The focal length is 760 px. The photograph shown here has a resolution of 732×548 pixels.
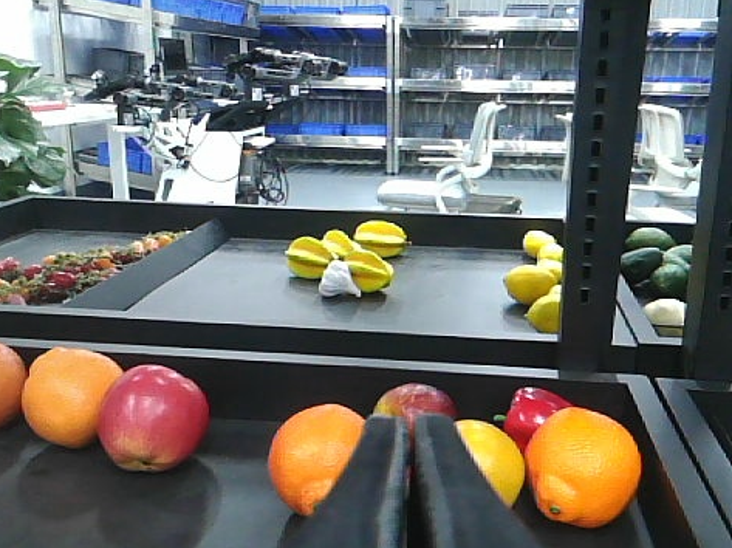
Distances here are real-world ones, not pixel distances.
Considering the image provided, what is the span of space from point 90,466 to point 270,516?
194mm

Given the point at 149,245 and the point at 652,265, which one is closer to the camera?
the point at 652,265

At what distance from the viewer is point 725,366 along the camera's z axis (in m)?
0.75

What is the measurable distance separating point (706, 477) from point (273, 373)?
0.42m

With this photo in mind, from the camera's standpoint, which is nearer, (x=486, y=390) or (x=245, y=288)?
(x=486, y=390)

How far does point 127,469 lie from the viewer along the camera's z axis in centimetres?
71.7

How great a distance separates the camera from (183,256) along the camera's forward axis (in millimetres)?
1394

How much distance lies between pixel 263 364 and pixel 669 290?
70.2cm

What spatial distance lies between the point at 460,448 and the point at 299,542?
0.03 m

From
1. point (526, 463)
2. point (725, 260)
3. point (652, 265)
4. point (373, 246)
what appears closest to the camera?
point (526, 463)

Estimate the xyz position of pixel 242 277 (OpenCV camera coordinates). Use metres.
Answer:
(-0.213, 0.007, 1.336)

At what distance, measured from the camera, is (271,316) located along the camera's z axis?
1137 mm

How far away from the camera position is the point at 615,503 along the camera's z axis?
59.7 cm

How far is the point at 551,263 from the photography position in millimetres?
1253

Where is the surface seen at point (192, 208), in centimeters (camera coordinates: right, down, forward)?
(-35.9, -13.7, 161.8)

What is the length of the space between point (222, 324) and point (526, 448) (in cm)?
41.0

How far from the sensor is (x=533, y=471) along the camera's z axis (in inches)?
24.49

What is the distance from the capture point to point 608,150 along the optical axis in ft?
2.36

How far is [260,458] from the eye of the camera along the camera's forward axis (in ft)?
2.42

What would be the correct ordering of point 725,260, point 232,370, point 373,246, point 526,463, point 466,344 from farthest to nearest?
point 373,246 → point 466,344 → point 232,370 → point 725,260 → point 526,463

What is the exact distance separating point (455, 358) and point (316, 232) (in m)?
0.76

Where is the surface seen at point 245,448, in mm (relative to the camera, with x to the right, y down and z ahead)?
(-118, 171, 759)

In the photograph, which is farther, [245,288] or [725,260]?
[245,288]
